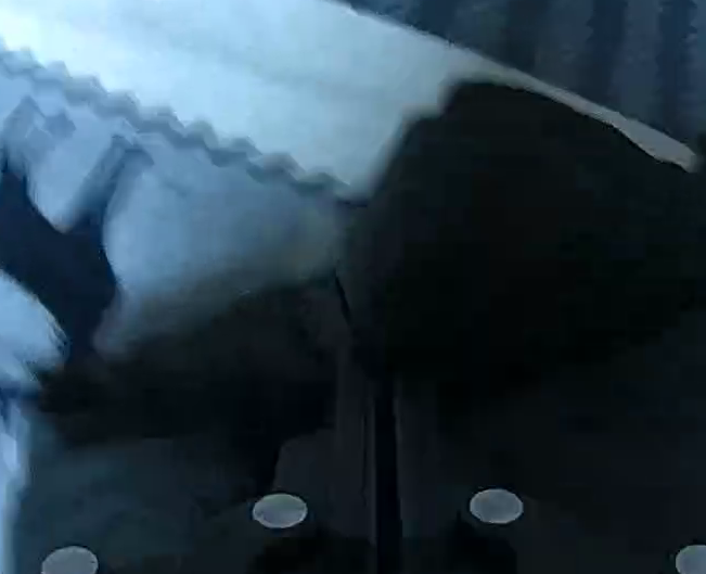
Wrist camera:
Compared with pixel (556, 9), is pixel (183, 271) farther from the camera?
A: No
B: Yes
A
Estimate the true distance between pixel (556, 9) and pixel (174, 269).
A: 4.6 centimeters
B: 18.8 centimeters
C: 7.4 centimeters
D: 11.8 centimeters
B
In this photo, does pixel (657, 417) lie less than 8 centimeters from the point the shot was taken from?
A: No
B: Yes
A
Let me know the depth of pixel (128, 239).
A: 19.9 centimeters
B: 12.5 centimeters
A
